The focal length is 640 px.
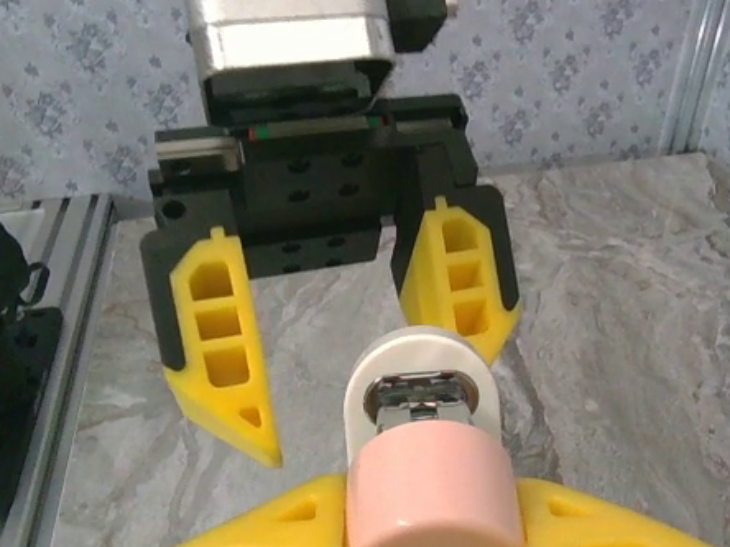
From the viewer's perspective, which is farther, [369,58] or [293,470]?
[293,470]

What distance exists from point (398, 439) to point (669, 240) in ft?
2.077

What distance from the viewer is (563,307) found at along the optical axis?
0.551 metres

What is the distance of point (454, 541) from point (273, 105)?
119 millimetres

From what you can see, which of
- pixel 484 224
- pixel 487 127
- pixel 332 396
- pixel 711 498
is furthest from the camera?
pixel 487 127

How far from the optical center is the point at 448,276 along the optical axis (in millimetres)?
189

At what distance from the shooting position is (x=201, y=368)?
17.2 centimetres

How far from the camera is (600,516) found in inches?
2.95

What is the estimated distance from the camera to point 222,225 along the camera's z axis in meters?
0.181

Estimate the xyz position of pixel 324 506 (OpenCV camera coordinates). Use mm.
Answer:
(-5, 30, 83)

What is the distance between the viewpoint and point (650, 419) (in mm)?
447

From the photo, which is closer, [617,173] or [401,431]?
[401,431]

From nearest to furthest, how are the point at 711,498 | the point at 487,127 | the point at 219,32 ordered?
the point at 219,32
the point at 711,498
the point at 487,127

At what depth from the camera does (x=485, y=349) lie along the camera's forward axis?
18.6 cm

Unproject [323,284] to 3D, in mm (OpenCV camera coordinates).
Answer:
(-37, 10, 596)

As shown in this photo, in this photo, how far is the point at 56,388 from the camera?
50.7cm

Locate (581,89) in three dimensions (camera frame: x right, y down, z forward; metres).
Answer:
(0.272, -0.232, 0.784)

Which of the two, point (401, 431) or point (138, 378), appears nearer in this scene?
point (401, 431)

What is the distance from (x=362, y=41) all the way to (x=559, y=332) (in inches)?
17.21

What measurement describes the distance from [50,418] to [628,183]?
62.6cm

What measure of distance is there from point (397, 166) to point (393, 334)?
0.098 metres

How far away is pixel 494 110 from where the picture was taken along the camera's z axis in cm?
77.9

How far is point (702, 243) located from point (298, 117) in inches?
22.56
